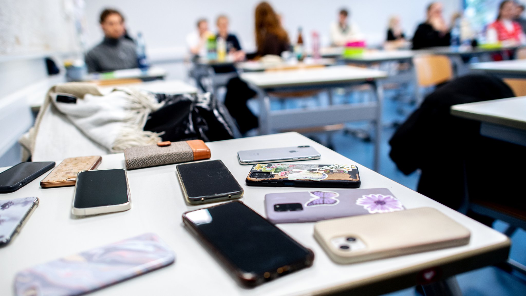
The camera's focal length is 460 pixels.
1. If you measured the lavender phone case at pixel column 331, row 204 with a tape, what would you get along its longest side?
Estimated 15.3 centimeters.
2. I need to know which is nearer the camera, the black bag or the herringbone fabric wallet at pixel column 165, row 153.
That's the herringbone fabric wallet.
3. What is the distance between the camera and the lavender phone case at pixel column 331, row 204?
About 51.9 centimeters.
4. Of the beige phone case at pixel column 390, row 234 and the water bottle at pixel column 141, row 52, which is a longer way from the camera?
The water bottle is the farther one.
